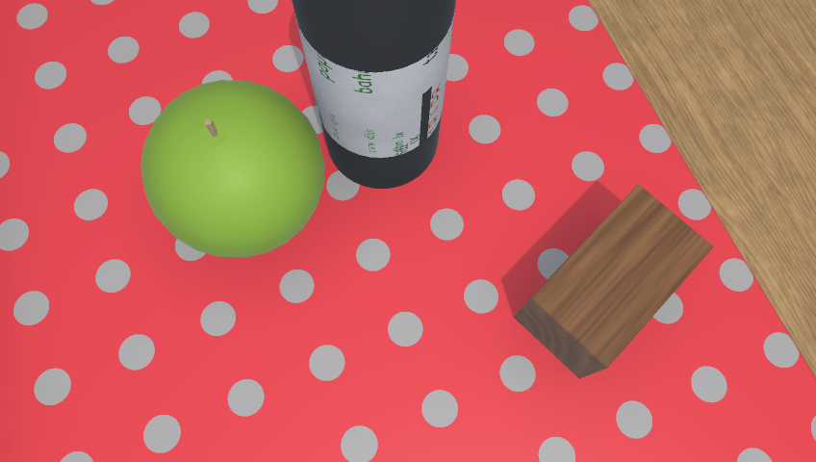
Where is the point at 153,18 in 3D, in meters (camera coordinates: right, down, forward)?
(-0.144, -0.120, 0.382)

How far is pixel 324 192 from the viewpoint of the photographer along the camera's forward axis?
1.153 feet

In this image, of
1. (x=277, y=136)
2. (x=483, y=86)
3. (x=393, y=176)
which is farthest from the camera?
(x=483, y=86)

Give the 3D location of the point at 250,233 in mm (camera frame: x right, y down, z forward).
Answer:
(-67, 1, 289)

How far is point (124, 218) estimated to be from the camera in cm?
34.6

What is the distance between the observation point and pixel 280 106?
0.967 feet

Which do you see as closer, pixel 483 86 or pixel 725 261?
pixel 725 261

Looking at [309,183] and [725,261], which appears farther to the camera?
[725,261]

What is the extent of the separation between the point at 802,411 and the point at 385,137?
23.6 centimetres

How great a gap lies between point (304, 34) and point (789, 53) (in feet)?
4.798

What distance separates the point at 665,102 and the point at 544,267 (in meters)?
1.158

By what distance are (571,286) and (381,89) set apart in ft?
0.383

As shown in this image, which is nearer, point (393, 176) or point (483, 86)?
point (393, 176)

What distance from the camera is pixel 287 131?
289 millimetres

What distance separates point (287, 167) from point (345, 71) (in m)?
0.058

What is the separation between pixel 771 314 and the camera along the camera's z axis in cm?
33.5

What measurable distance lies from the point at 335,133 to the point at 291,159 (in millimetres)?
29

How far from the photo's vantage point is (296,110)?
30.4 cm

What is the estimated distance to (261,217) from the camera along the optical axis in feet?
0.937

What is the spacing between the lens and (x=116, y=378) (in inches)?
12.65

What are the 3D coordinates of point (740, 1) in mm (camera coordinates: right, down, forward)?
(713, -492, 1445)

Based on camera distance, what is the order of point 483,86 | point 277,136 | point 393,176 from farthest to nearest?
point 483,86, point 393,176, point 277,136

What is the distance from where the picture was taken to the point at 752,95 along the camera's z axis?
1.376 meters
